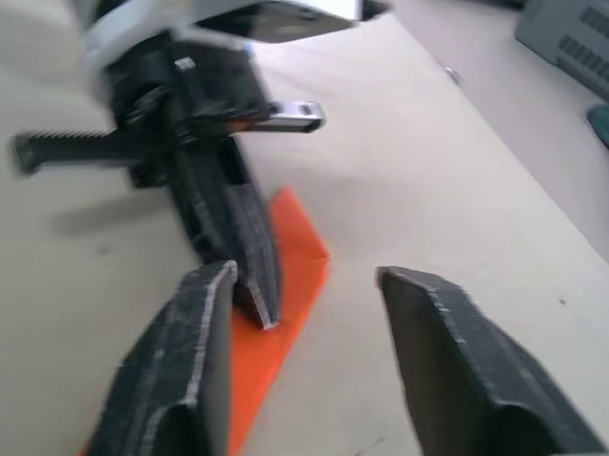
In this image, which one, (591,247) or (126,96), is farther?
(591,247)

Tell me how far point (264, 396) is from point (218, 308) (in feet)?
0.274

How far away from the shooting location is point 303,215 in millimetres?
208

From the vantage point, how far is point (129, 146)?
17.2 cm

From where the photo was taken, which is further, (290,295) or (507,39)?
(507,39)

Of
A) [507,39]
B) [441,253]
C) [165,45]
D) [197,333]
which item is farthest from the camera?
[507,39]

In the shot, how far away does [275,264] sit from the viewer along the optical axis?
17.1 centimetres

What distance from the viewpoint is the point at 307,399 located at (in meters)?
0.156

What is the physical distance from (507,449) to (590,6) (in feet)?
1.782

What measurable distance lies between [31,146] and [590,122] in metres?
0.449

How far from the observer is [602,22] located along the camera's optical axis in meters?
0.461

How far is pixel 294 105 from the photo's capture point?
0.672 ft

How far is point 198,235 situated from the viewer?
0.163m

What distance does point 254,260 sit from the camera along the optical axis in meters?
0.164

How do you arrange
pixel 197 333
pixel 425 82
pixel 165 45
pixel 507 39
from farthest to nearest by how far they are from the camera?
pixel 507 39 > pixel 425 82 > pixel 165 45 > pixel 197 333

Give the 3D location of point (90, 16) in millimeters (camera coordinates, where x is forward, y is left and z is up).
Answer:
(181, 90, 88)

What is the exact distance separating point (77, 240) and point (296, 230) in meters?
0.091

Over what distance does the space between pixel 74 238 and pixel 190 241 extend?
47 millimetres

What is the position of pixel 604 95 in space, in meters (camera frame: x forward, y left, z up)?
(0.475, -0.310, 0.138)

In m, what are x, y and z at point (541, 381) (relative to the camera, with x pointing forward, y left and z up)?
(0.065, -0.034, -0.022)

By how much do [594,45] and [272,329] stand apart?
0.487 m

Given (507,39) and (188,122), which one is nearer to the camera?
(188,122)

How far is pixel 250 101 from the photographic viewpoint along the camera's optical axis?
17.3cm
